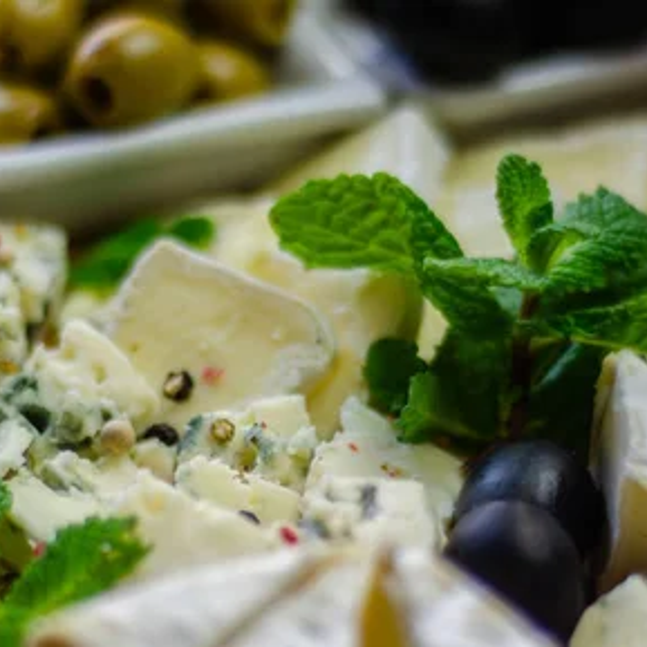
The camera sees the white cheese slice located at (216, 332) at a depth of 12.1 inches.
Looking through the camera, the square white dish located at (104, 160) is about 13.6 inches away.
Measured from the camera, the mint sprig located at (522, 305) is 11.8 inches away.
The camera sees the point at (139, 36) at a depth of 13.5 inches.
